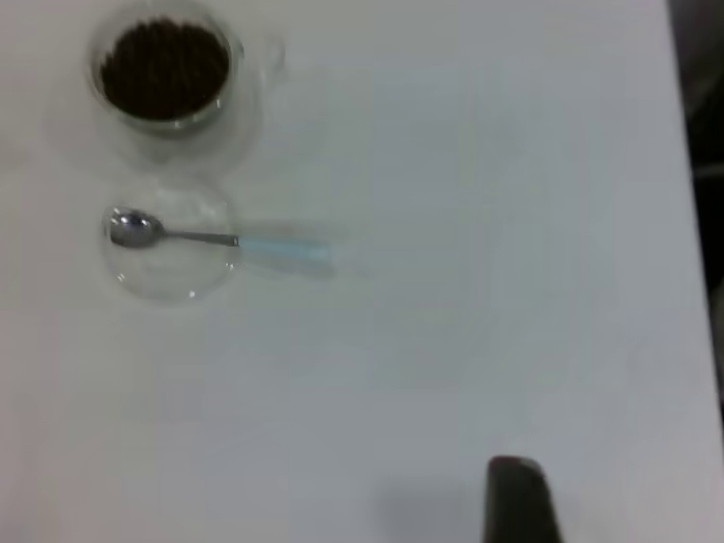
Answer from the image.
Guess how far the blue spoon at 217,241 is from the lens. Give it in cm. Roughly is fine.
52
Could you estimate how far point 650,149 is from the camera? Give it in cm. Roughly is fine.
56
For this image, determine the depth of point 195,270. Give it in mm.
513
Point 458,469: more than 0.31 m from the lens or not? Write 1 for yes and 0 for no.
1
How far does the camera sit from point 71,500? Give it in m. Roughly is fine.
0.47
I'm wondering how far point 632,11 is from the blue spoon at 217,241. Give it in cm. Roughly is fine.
34
